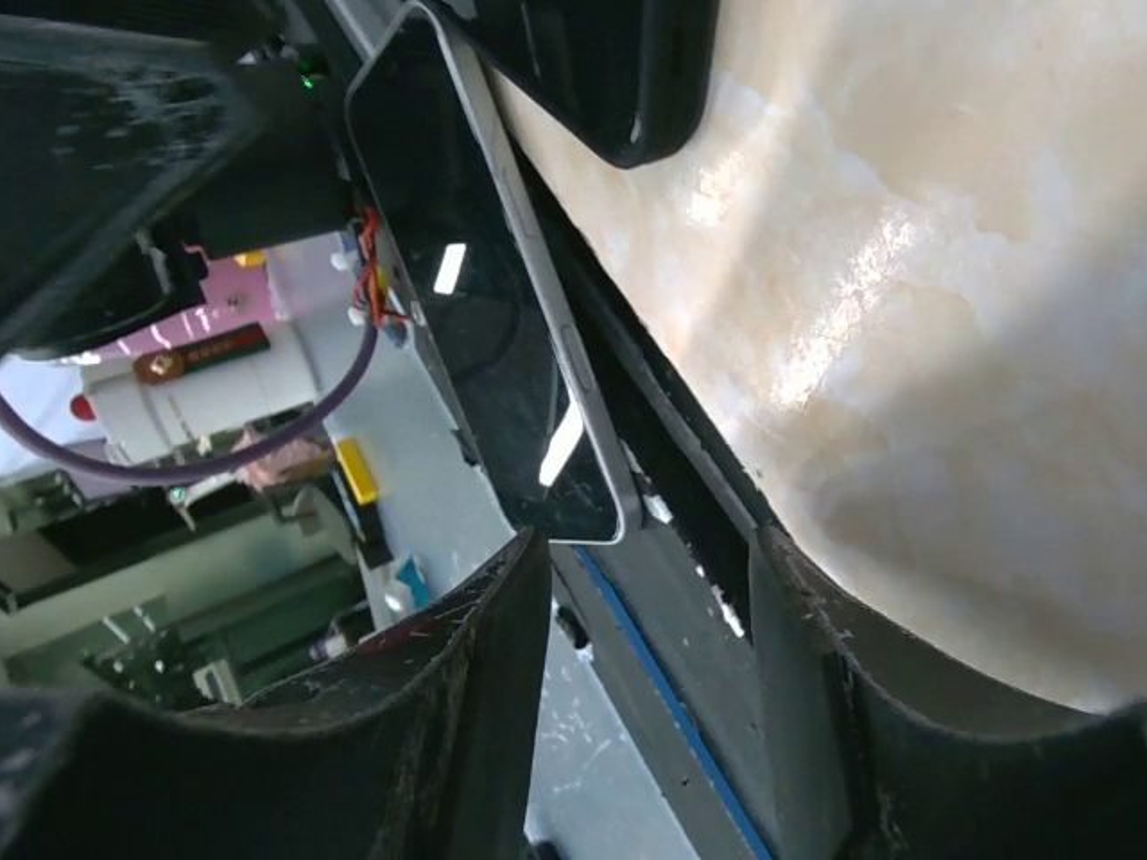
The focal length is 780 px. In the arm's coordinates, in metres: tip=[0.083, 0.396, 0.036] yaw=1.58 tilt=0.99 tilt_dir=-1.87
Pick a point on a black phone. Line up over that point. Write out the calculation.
Black phone: at (606, 58)
Where the gripper would land: (755, 493)
Gap right in the picture ≈ -0.026 m
Gap up in the picture ≈ 0.080 m
Picture right, in the arm's axes = (cos(yaw), sin(yaw)) = (cos(1.58), sin(1.58)) = (-0.009, 1.000)
Picture up, in the arm's axes = (-sin(yaw), cos(yaw)) = (-1.000, -0.009)
Move = gap right × picture right + gap up × picture up = -0.026 × (-0.009, 1.000) + 0.080 × (-1.000, -0.009) = (-0.080, -0.027) m
Goal = tip + move = (0.083, 0.396) + (-0.080, -0.027) = (0.003, 0.369) m
Distance to move = √((-0.080)² + (-0.027)²) = 0.084 m
Lined up before the move (within 0.02 m)? 0.084 ≥ 0.02, so no
